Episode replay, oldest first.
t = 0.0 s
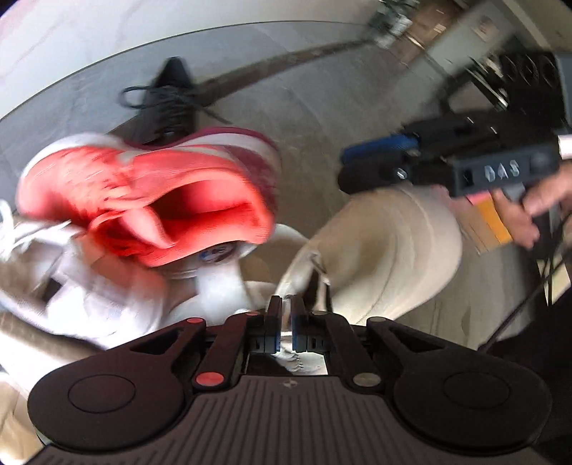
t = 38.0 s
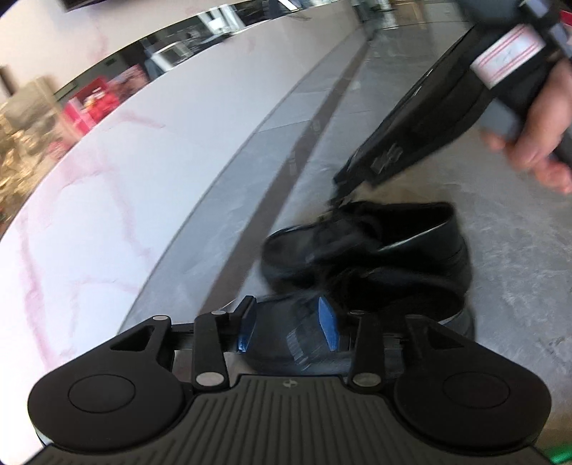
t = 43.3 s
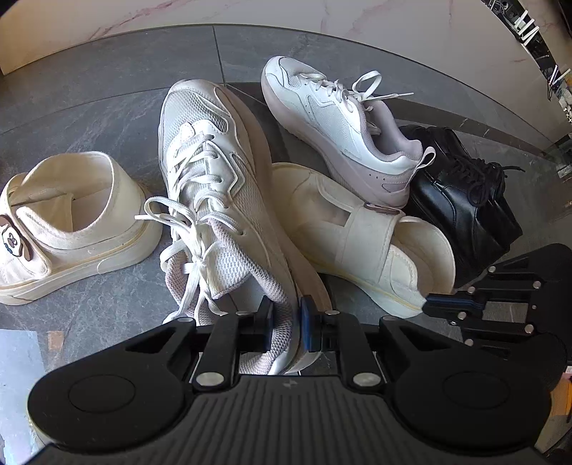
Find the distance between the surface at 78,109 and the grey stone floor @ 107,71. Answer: 8.4 cm.
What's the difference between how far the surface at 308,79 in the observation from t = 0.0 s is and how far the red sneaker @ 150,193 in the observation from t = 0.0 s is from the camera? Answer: 49.3 cm.
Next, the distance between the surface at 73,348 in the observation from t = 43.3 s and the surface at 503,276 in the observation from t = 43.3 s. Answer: 39.4 cm.
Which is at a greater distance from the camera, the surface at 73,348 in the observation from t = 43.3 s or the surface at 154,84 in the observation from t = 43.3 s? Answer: The surface at 154,84 in the observation from t = 43.3 s.
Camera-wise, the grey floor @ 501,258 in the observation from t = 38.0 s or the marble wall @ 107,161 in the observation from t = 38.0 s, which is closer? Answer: The grey floor.
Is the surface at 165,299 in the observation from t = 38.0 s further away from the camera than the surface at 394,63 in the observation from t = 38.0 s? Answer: No.
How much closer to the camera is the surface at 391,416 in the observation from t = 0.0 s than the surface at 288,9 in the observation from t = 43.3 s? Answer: 33.1 cm.
